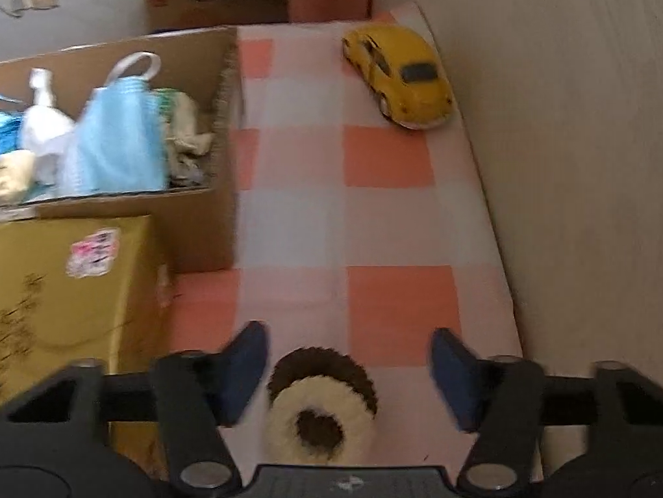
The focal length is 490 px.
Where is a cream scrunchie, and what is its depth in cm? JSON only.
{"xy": [321, 394], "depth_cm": 17.4}
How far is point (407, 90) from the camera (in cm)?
30.9
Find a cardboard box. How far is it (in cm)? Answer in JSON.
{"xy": [195, 221], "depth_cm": 21.1}
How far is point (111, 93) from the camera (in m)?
0.223
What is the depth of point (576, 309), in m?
0.184
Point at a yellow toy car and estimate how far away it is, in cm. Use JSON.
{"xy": [397, 63], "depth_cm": 31.2}
